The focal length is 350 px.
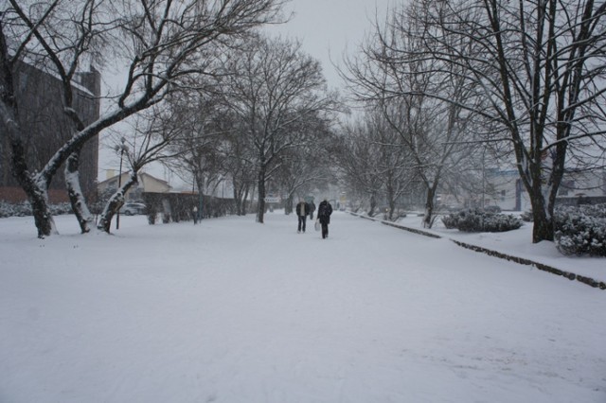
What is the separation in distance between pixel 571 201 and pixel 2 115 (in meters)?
40.1

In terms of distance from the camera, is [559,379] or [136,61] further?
[136,61]

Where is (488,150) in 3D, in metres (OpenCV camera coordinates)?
(7.61, -2.08, 14.48)

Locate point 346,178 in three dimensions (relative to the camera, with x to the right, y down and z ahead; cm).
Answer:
(503, -271, 4109)

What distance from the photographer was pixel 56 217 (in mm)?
28875

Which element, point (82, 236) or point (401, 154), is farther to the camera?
point (401, 154)

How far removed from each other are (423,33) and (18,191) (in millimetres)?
33681

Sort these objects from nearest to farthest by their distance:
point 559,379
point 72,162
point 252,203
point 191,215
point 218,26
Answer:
point 559,379
point 218,26
point 72,162
point 191,215
point 252,203

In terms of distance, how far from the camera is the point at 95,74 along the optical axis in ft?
44.9

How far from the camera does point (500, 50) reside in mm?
9172

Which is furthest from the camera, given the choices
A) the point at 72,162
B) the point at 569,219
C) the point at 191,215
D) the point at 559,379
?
the point at 191,215

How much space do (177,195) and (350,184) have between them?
88.0 feet

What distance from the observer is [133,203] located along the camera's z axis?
38.6 meters

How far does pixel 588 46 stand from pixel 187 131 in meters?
15.0

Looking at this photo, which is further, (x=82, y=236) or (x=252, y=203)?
(x=252, y=203)

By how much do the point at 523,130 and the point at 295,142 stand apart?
15.8 metres

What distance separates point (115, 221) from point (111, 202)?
1330cm

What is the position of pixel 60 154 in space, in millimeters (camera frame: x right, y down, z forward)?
(-8005, -1545, 11602)

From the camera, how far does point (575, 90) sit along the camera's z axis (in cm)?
1009

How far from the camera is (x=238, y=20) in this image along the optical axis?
1069 centimetres

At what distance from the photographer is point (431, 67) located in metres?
12.1

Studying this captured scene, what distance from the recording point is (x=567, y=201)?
107 feet

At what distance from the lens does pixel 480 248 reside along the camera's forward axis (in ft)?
32.1
